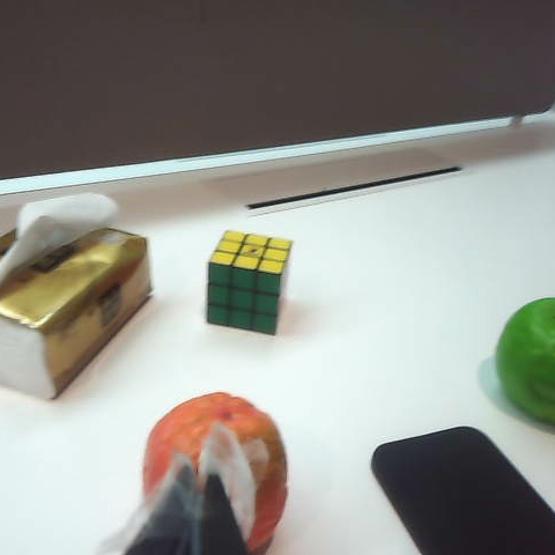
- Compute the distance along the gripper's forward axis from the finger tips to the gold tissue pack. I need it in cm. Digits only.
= 19.4
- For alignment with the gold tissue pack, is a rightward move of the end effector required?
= Nope.
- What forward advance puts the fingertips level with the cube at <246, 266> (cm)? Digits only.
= 27.9
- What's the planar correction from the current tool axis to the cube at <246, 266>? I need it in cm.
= right by 0.6 / down by 10.1
